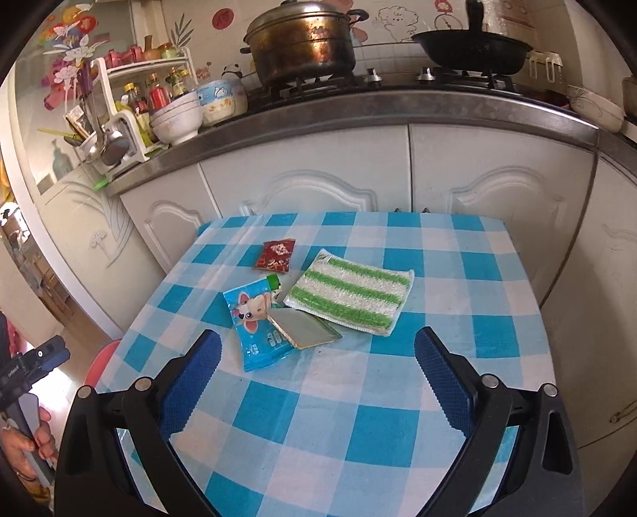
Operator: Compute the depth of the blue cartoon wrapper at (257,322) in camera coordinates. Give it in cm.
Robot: 27.0 cm, roughly.
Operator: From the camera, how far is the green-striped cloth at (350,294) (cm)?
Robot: 26.7 cm or so.
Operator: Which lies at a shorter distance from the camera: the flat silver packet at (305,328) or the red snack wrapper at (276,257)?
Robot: The flat silver packet is nearer.
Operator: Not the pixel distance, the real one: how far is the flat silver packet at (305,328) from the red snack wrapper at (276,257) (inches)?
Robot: roughly 5.7 in
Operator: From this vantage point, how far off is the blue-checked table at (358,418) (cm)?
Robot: The depth is 18.5 cm.
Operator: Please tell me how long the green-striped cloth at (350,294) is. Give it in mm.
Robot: Maybe 125 mm.
